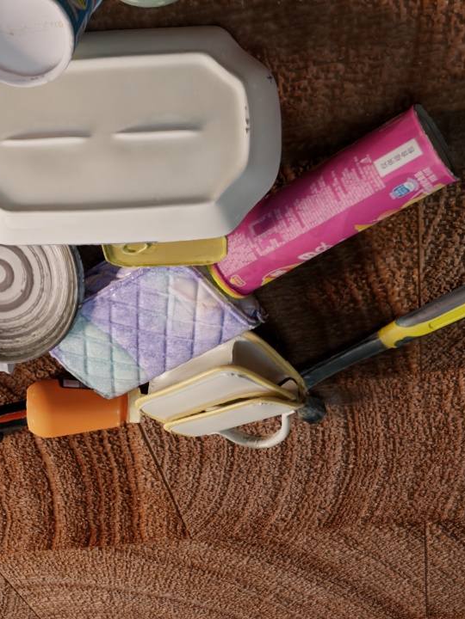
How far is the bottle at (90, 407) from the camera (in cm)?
90.0
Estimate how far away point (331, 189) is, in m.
0.631
